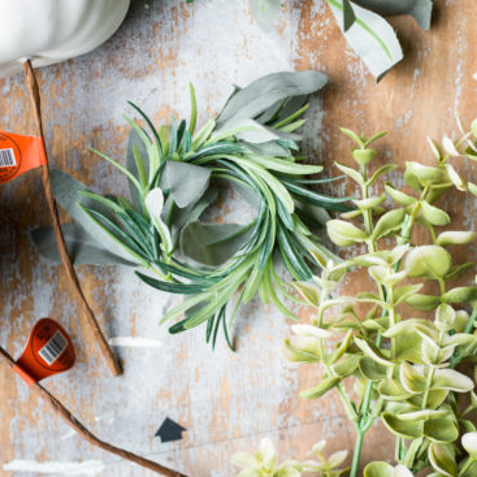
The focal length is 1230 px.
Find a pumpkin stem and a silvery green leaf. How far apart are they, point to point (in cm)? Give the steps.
Pumpkin stem: pixel (60, 233), depth: about 52.9 cm
Silvery green leaf: pixel (268, 95), depth: about 51.5 cm
Difference in the image plane: about 10.5 cm
Depth difference = 52.9 - 51.5 = 1.4 cm
Distance = sqrt(difference in the image plane^2 + depth difference^2) = sqrt(10.5^2 + 1.4^2) = 10.6 cm
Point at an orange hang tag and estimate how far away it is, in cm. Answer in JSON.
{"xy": [4, 155], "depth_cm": 52.7}
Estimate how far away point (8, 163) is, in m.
0.528
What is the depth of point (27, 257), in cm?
55.4
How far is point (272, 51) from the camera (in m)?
0.544
